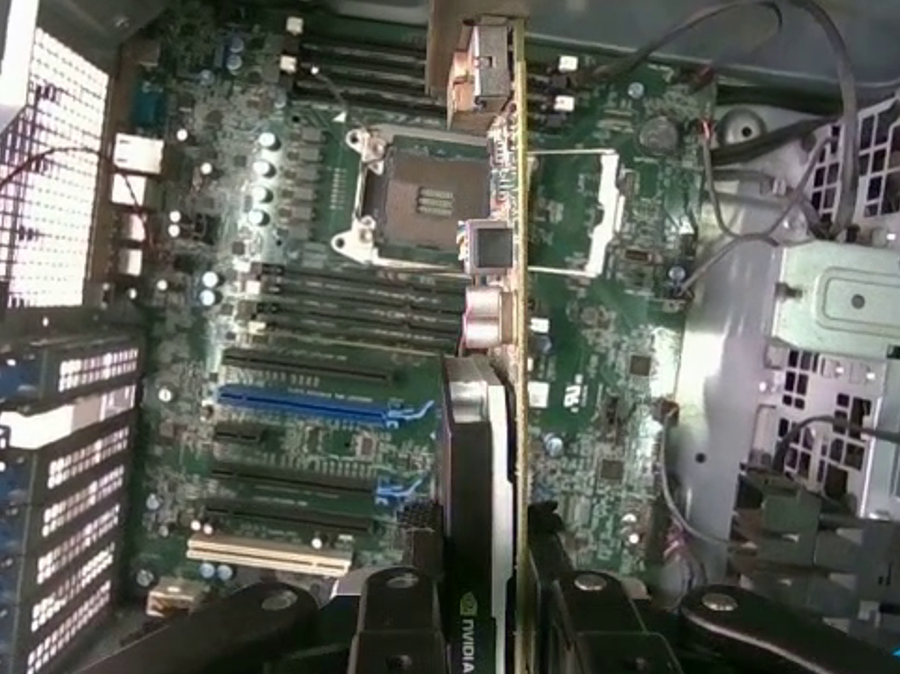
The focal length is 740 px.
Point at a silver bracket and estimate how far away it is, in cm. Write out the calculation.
Position in the image: (850, 300)
Opposite edges: (863, 357), (878, 249)
Size in pixels = sqrt((878 - 863)^2 + (357 - 249)^2) = 109 px
Real size ≈ 4.8 cm
Distance from the camera = focal length * real size / size in pixels = 740 * 4.8 / 109 = 32.6 cm
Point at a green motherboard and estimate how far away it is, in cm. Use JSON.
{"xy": [302, 287], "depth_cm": 39.2}
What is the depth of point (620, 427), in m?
0.40
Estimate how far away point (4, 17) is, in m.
0.26
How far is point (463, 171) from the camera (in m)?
0.39
